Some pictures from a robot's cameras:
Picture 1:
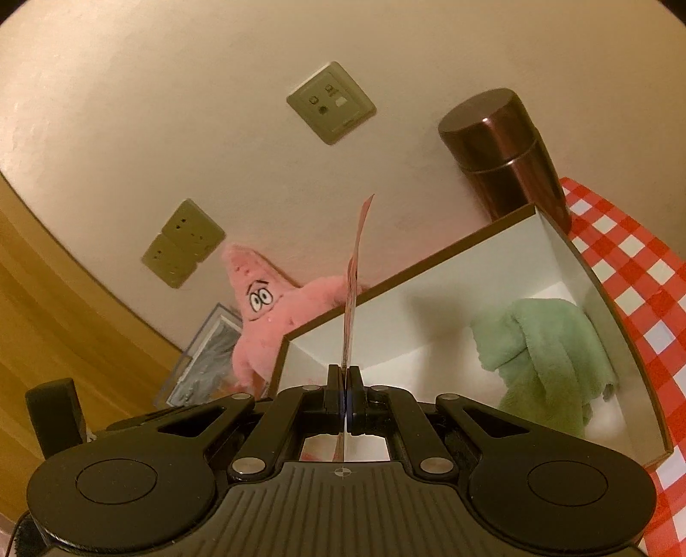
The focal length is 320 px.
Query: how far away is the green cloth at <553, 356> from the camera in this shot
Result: Approx. 0.227 m
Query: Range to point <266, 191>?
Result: Approx. 0.448 m
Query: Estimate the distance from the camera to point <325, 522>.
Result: Approx. 0.042 m
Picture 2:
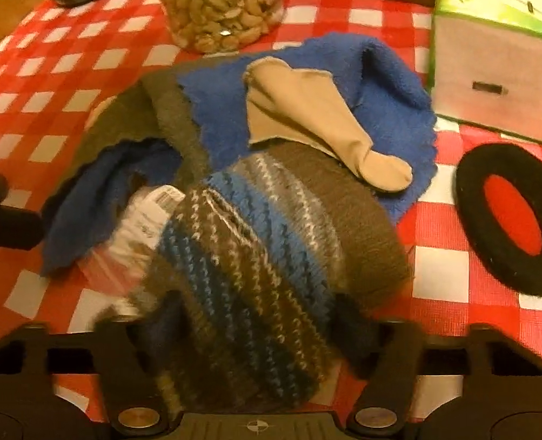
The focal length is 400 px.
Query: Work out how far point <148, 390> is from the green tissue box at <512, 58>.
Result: Approx. 0.216 m
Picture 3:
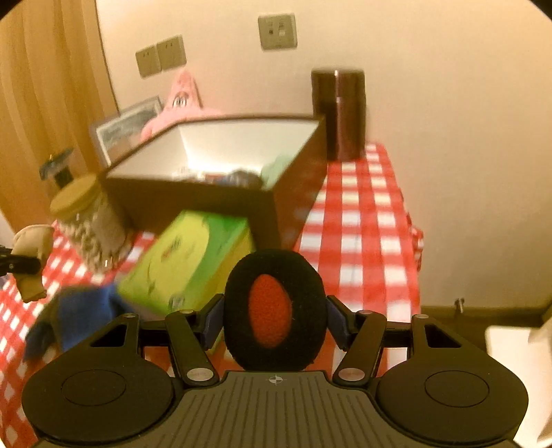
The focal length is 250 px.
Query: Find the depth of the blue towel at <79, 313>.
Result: Approx. 0.261 m
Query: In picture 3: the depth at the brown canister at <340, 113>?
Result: Approx. 0.448 m
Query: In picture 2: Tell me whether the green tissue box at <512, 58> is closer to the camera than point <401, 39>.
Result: Yes
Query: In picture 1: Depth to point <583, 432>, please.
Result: Approx. 0.192 m
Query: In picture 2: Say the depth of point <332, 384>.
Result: Approx. 0.161 m
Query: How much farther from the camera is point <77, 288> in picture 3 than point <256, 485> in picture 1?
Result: 0.241 m
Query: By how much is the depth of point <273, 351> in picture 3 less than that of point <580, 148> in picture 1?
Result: 0.248 m
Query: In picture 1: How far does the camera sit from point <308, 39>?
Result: Approx. 0.314 m
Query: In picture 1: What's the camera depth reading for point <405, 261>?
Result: Approx. 0.513 m
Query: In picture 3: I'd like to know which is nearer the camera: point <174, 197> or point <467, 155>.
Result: Point <174, 197>
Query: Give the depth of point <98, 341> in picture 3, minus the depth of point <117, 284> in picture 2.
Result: -0.135 m
